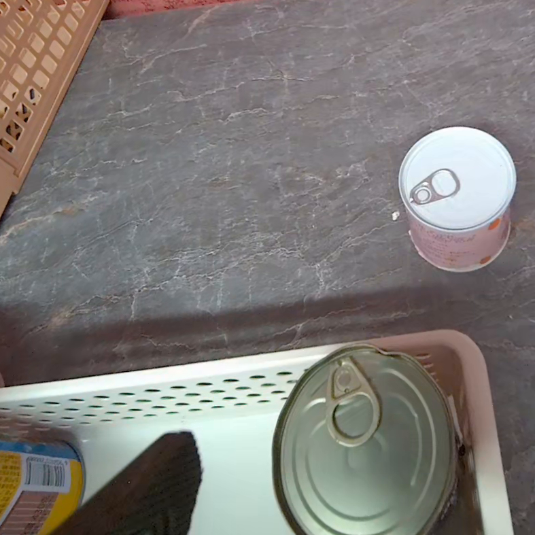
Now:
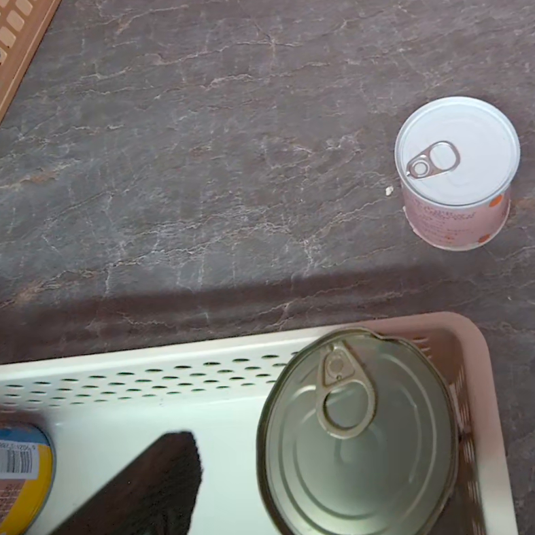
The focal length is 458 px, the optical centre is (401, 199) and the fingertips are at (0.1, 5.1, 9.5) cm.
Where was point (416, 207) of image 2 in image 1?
[420, 231]
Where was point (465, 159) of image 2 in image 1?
[465, 185]
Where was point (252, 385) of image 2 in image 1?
[268, 402]
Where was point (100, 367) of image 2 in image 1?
[128, 385]
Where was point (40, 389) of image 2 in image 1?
[74, 406]
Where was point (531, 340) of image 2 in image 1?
[532, 356]
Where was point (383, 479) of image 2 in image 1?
[388, 483]
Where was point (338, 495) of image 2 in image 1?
[347, 498]
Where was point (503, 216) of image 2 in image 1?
[503, 238]
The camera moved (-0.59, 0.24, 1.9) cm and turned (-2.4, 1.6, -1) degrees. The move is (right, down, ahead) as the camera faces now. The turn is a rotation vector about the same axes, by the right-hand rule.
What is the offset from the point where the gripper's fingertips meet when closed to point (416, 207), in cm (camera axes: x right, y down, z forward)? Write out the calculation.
In image 1: (420, 231)
Lens distortion: small
Corrected for the turn = (420, 231) rotated by (2.4, -1.6, 1) degrees = (407, 212)
Disparity in x = 407 − 416 = -9 px, too small to triangulate
Estimated depth ≈ 28.6 cm
Right of the camera = (x − centre x) × depth / focal length = (416 − 401) × 28.6 / 458 = 0.9 cm
Down from the camera = (y − centre y) × depth / focal length = (207 − 199) × 28.6 / 458 = 0.5 cm
From the fingertips = (right, down, depth) − fingertips = (0.9, 0.5, 28.6) − (0.1, 5.1, 9.5) = (0.8, -4.6, 19.1) cm
Would the fingertips close on that exact spot? no
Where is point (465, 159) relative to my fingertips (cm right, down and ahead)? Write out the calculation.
In image 1: (465, 185)
Lens distortion: small, but non-square pixels can throw off triangulation
Estimated depth ≈ 27.5 cm
Right of the camera ≈ 3.8 cm
Down from the camera ≈ -2.2 cm
From the fingertips = (right, down, depth) − fingertips = (3.8, -2.2, 27.5) − (0.1, 5.1, 9.5) = (3.7, -7.3, 18.0) cm
Would the fingertips close on that exact spot? no
